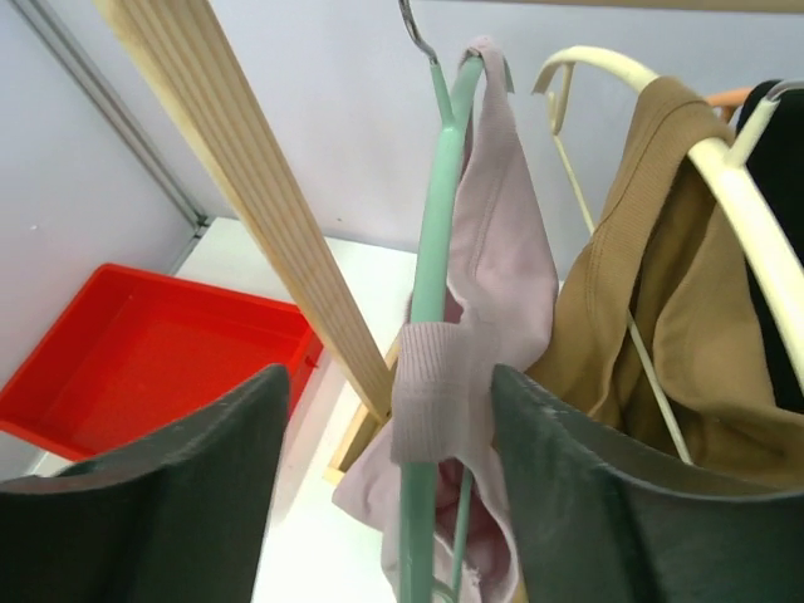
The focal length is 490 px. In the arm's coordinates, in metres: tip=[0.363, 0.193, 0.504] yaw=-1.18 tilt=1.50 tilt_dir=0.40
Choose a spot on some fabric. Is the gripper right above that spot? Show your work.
Fabric: pixel (429, 402)
Spot straight below the gripper: (390, 375)
Gap right in the image ≈ 0.011 m
Gap up in the image ≈ -0.008 m
Image right, in the arm's axes = (cos(yaw), sin(yaw)) = (cos(-1.18), sin(-1.18)) = (0.381, -0.925)
Image up, in the arm's axes = (-sin(yaw), cos(yaw)) = (0.925, 0.381)
Move = gap right * image right + gap up * image up = 0.011 * (0.381, -0.925) + (-0.008) * (0.925, 0.381) = (-0.003, -0.013) m
Goal = tip + move = (0.363, 0.193) + (-0.003, -0.013) = (0.360, 0.180) m
Distance to move = sqrt((-0.003)^2 + (-0.013)^2) = 0.013 m
Lined up (within 0.02 m)? 0.013 < 0.02, so yes
